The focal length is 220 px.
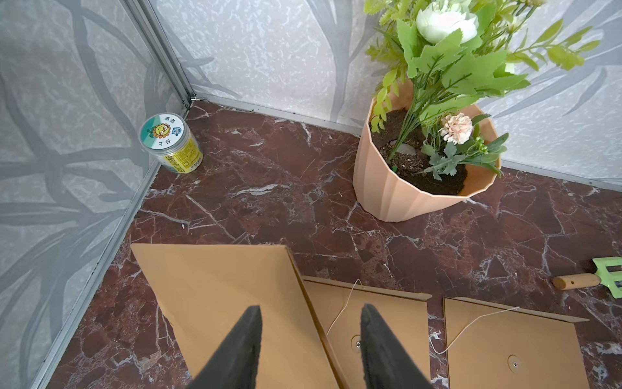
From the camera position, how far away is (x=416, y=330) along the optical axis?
382mm

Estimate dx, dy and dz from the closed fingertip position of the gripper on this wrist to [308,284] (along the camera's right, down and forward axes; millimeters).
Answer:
(-3, 105, 303)

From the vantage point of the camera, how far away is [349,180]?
48.8 cm

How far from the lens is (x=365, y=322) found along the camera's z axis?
0.283 feet

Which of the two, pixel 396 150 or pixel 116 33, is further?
pixel 116 33

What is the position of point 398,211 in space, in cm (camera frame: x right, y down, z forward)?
(14.9, 2.9, 36.6)

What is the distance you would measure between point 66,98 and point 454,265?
724 mm

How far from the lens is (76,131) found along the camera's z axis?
1.178 feet

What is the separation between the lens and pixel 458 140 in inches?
12.32

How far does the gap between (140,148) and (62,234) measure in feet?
0.656

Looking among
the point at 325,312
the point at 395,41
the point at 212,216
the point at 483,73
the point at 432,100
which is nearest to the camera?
the point at 483,73

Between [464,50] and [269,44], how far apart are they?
341 millimetres

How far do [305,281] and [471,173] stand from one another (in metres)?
0.323

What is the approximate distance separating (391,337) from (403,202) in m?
0.276

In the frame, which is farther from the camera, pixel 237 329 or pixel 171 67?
pixel 171 67

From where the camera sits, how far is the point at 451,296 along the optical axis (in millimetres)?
410

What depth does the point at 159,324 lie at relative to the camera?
1.190ft

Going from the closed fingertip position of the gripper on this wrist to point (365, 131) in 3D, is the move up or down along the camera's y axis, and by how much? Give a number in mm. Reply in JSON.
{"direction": "up", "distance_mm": 138}

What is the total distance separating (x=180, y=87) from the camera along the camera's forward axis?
1.756ft

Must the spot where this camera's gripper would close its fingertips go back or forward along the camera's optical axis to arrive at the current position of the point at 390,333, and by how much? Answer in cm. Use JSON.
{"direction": "back", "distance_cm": 1.8}

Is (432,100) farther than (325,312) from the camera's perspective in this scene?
No

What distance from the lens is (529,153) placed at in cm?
53.1

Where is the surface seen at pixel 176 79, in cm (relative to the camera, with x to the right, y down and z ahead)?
(-31.3, -25.1, 51.0)

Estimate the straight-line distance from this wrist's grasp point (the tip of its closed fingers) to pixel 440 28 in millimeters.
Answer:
263

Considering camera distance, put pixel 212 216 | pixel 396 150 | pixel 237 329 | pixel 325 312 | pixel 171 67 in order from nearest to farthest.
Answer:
pixel 237 329 → pixel 396 150 → pixel 325 312 → pixel 212 216 → pixel 171 67

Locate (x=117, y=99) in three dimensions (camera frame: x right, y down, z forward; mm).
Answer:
(-367, -167, 414)

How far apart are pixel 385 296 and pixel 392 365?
0.376 metres
